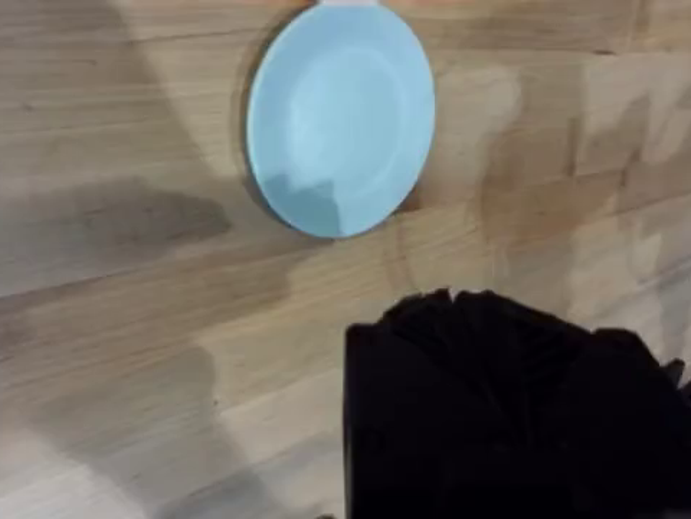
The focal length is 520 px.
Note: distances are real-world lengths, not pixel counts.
As the crow flies, pixel [291, 110] to pixel [216, 364] is 5.2 inches.
Straight-line distance, pixel [628, 166] to pixel [233, 131]: 14.7 inches.
In this image, the depth of pixel [314, 49] is roughly 9.4 inches.
The camera is separated from pixel [233, 131] by 9.3 inches.
The segment joining pixel [314, 49] and pixel [248, 139] has a length of 2.0 inches.
